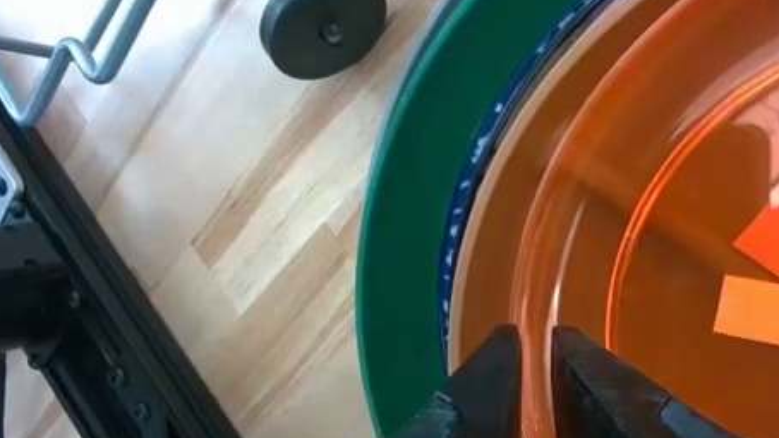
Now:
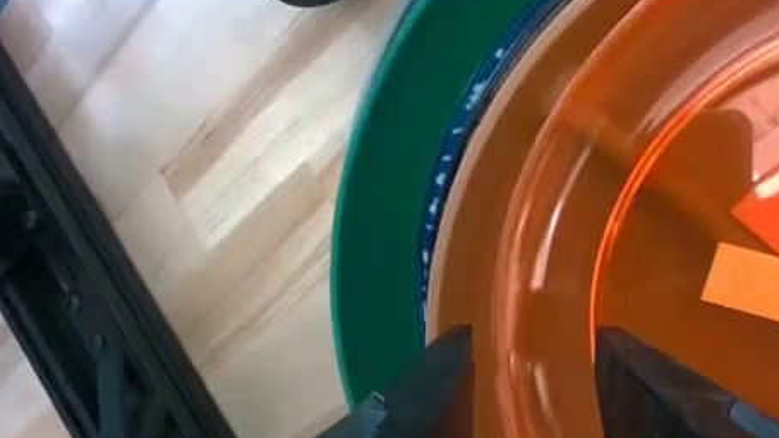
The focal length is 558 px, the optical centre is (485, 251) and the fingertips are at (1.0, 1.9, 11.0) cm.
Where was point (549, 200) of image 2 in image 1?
[554, 251]
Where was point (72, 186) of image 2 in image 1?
[111, 264]
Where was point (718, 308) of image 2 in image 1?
[731, 339]
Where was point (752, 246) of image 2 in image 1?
[757, 276]
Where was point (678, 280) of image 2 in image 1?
[688, 315]
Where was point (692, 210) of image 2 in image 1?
[696, 242]
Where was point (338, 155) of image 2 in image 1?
[356, 213]
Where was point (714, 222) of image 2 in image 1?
[718, 254]
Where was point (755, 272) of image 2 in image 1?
[763, 301]
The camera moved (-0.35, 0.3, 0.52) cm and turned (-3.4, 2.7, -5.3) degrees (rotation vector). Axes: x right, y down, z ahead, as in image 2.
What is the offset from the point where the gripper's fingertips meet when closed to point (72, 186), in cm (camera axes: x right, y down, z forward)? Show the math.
Same point in image 1: (111, 264)
Lens distortion: small
With the camera's turn undone = (111, 264) rotated by (3.4, -2.7, 5.3) degrees = (73, 194)
Shift in y = 194 − 186 = 8 px, too small to triangulate
Depth ≈ 26.0 cm
Right of the camera ≈ -19.5 cm
Down from the camera ≈ -3.1 cm
From the fingertips = (right, down, depth) − fingertips = (-19.5, -3.1, 26.0) − (1.0, 1.9, 11.0) = (-20.5, -5.0, 15.0) cm
Between the fingers? no
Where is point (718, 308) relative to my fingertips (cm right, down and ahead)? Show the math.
Same point in image 1: (731, 339)
Lens distortion: small
With the camera's turn undone = (731, 339) rotated by (3.4, -2.7, 5.3) degrees = (691, 325)
Shift in x = 691 − 718 = -27 px
Pixels from centre = 691 − 485 = 206 px
Depth = (focal length × move right − pixels from centre × move ahead) / shift = (558 × (-0.35) − 206 × 0.52) / (-27) = (-195.3 − 107.12) / (-27) = -302.42 / (-27) = 11.2 cm
Right of the camera = (x − centre x) × depth / focal length = (718 − 485) × 11.2 / 558 = 4.7 cm
Down from the camera = (y − centre y) × depth / focal length = (308 − 251) × 11.2 / 558 = 1.1 cm
From the fingertips = (right, down, depth) − fingertips = (4.7, 1.1, 11.2) − (1.0, 1.9, 11.0) = (3.7, -0.8, 0.2) cm
Between the fingers? maybe
